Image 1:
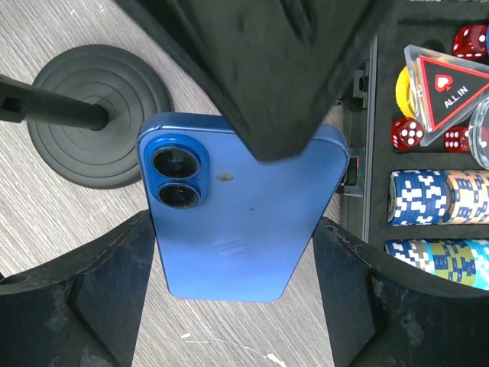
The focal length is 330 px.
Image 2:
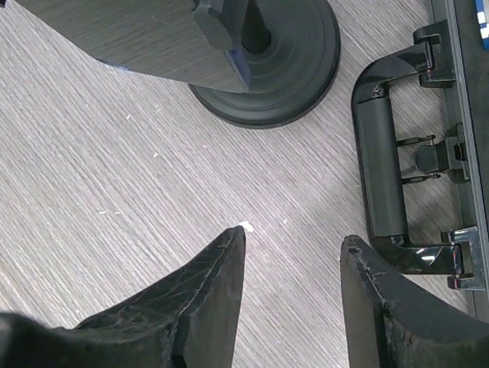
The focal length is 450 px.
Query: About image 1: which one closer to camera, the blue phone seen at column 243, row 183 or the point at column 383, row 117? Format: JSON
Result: {"answer": "blue phone seen at column 243, row 183"}
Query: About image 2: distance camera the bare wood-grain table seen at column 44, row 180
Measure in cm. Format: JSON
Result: {"answer_cm": 34.7}
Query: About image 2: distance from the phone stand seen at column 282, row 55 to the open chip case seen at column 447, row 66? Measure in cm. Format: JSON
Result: {"answer_cm": 10.7}
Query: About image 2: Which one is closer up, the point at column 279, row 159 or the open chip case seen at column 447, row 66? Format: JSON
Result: {"answer": "open chip case seen at column 447, row 66"}
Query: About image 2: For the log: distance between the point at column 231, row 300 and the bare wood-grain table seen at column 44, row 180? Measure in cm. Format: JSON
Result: {"answer_cm": 26.7}
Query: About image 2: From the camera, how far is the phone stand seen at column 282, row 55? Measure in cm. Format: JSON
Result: {"answer_cm": 29.9}
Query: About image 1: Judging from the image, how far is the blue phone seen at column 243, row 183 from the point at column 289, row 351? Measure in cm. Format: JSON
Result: {"answer_cm": 24.8}
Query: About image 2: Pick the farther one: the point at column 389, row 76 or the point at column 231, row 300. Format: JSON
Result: {"answer": "point at column 389, row 76"}
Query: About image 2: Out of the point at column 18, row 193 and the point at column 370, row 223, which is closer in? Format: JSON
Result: {"answer": "point at column 370, row 223"}
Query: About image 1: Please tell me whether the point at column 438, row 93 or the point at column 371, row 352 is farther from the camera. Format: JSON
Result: {"answer": "point at column 438, row 93"}
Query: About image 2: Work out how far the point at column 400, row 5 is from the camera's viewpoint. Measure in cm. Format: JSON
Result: {"answer_cm": 30.5}
